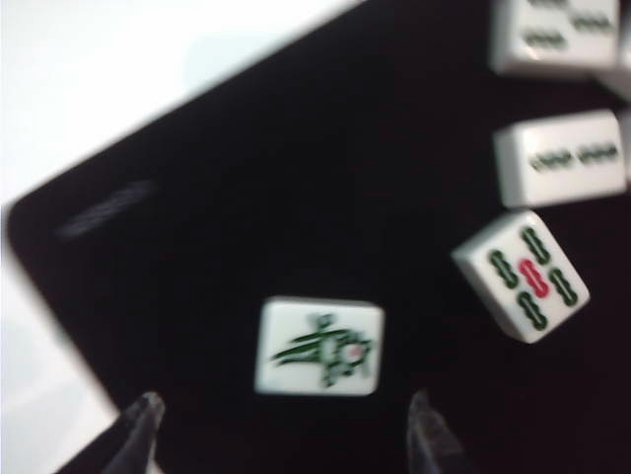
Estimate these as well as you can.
Question: Along the viewing direction, how far away is the spot at pixel (x=70, y=205), in cm? Number only.
Answer: 18.2

Question: What's the length of the vector from the spot at pixel (x=158, y=387) to the spot at pixel (x=512, y=421), in cm? Number only.
Answer: 15.3

Question: What's the range from the camera to the spot at pixel (x=512, y=421), in cm? Number only.
Answer: 19.8

Question: Depth estimate for the spot at pixel (x=115, y=292), please. Measure in cm. Number only.
Answer: 18.3

Question: the spot at pixel (x=158, y=387) vs the spot at pixel (x=123, y=434), which is further away
Answer: spot at pixel (x=158, y=387)

Question: Report the depth value at the spot at pixel (x=368, y=53). Measure in cm. Number only.
Answer: 19.5

Question: What's the distance to the spot at pixel (x=326, y=276) from the camera position, in cm? Number only.
Answer: 19.1

